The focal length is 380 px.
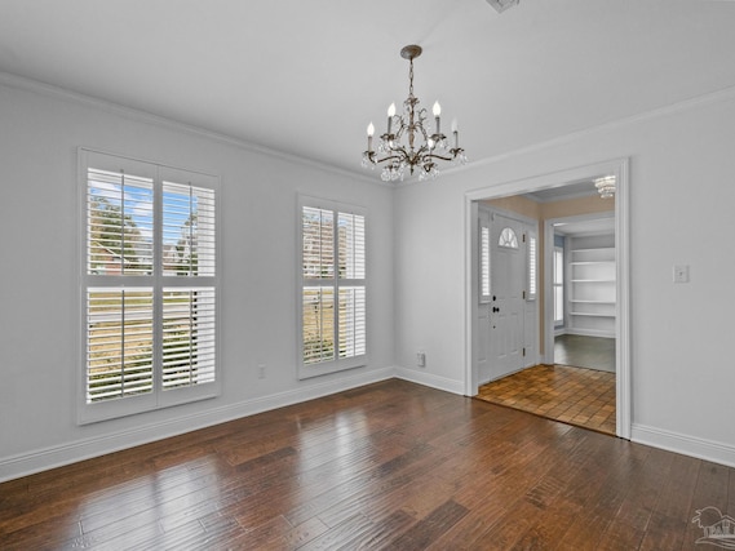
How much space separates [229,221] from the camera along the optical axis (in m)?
3.56

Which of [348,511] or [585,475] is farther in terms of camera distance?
[585,475]

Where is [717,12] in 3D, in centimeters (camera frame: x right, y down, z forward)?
(179, -135, 202)

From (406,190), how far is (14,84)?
3.94 meters

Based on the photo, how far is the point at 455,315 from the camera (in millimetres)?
4561

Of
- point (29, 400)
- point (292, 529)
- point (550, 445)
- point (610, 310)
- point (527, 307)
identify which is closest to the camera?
point (292, 529)

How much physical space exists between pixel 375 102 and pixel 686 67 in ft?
6.69

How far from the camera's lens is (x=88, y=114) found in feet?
9.12

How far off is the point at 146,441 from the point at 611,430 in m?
3.96

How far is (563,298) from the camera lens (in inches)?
388

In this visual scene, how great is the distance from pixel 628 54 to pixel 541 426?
2959 millimetres

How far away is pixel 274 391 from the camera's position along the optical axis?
12.8 ft

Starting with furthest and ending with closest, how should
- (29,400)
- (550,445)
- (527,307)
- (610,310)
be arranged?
1. (610,310)
2. (527,307)
3. (550,445)
4. (29,400)

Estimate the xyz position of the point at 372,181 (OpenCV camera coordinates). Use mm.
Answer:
(61, -1229, 4953)

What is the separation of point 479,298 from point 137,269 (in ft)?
12.2

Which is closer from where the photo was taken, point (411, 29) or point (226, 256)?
point (411, 29)

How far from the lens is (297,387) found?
13.5ft

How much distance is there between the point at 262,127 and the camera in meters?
3.37

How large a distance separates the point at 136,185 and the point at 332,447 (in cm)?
263

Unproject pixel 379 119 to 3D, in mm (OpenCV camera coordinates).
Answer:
(96, -1339, 3258)

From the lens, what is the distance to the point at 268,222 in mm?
3859

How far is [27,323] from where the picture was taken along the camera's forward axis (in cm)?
251

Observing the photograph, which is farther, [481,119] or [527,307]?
[527,307]
